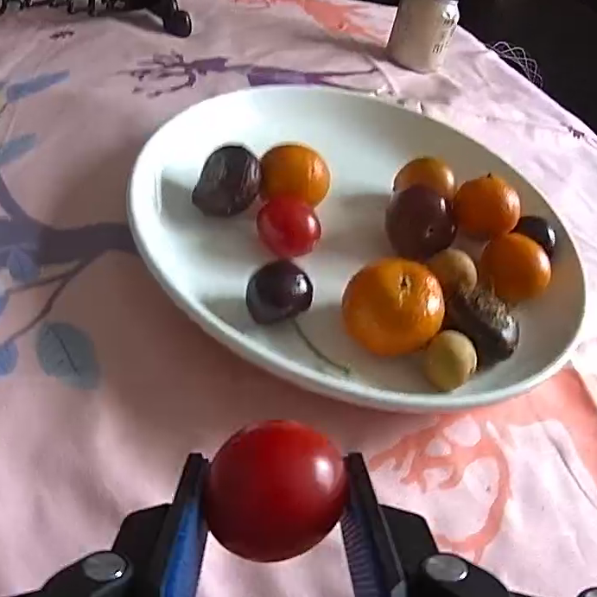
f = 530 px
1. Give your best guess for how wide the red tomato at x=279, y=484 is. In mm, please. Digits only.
28
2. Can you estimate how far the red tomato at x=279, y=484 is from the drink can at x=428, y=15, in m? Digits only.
0.525
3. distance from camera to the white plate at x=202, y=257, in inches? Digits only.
10.1
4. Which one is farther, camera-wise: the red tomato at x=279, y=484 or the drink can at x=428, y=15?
drink can
